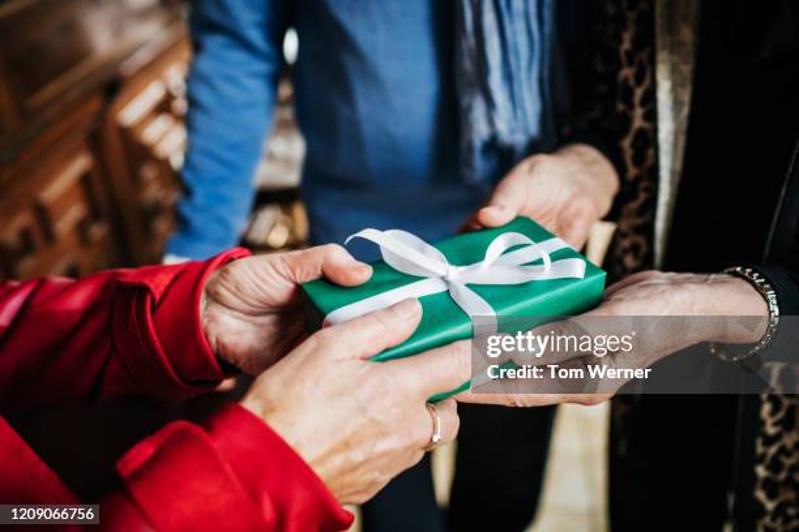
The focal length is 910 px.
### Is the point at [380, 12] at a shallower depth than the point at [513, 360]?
no

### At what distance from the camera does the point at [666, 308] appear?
63.9 centimetres

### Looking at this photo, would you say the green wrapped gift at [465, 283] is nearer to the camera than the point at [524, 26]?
yes

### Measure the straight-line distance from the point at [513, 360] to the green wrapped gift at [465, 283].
6.2 centimetres

